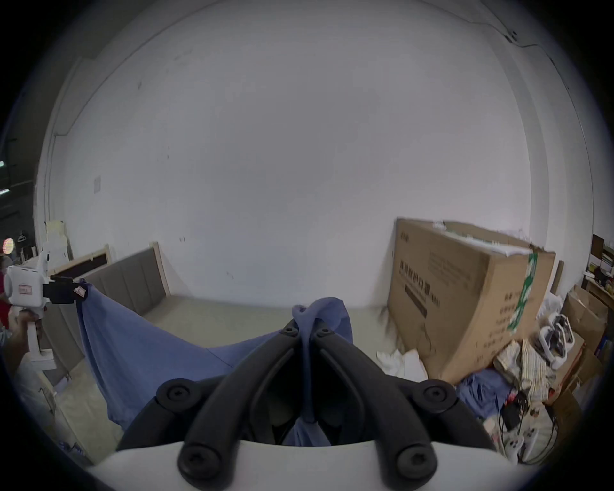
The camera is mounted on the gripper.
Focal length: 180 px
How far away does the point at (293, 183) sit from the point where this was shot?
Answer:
857 mm
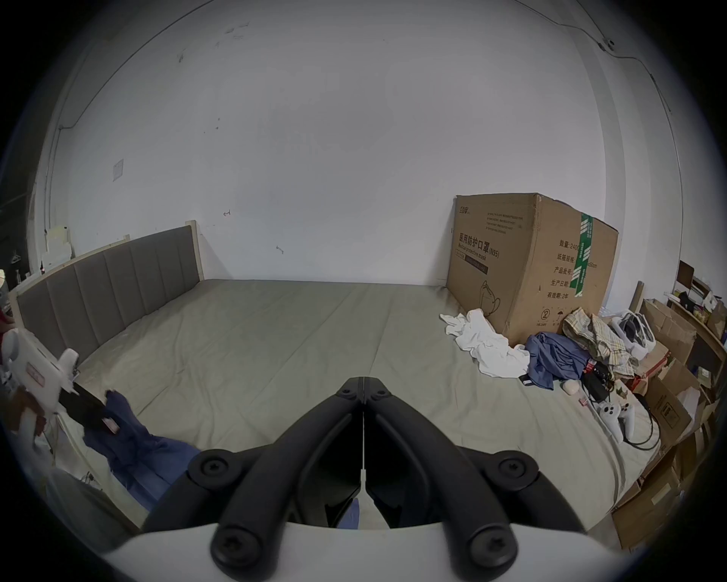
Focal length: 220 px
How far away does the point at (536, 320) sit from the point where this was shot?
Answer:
546 mm
